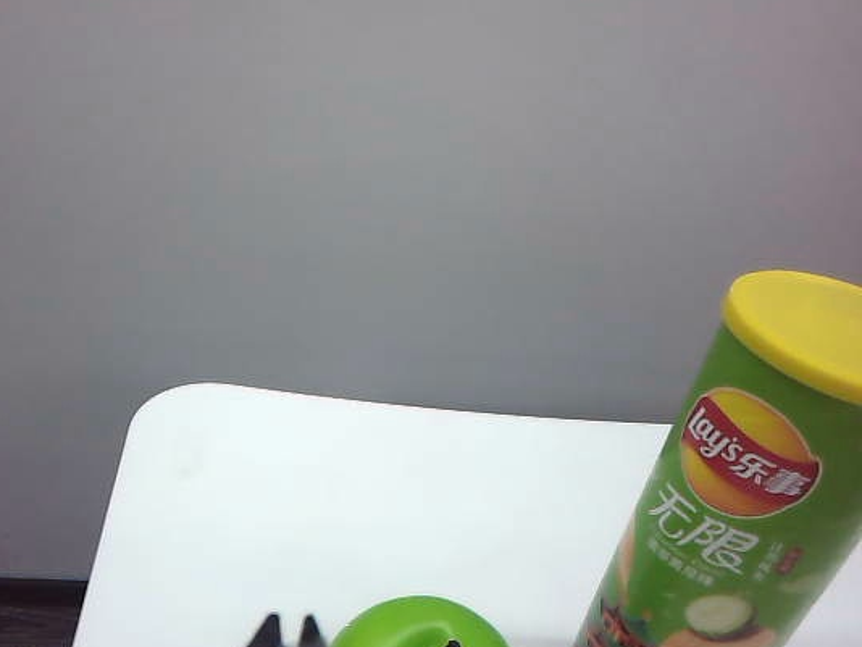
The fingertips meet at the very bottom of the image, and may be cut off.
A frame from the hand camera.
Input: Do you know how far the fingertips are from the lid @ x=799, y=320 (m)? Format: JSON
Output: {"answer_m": 0.200}
